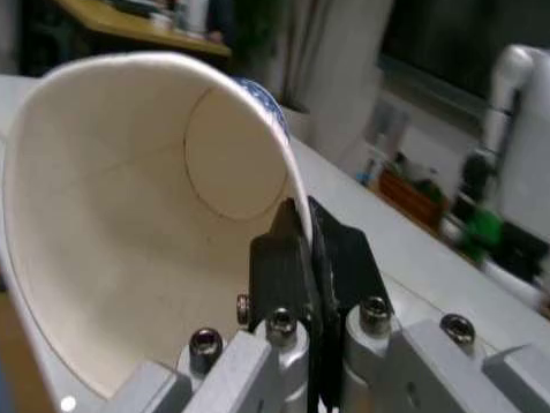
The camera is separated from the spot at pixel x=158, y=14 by 187 centimeters.
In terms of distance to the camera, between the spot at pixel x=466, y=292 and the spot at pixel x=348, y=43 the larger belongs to the spot at pixel x=348, y=43.
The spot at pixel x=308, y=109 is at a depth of 295 centimeters.
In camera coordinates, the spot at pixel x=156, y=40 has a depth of 171 centimeters.
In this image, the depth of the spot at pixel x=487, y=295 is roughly 73 centimeters.
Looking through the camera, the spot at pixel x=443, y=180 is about 235 centimeters away.
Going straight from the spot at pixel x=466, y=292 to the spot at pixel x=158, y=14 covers 173 centimeters.
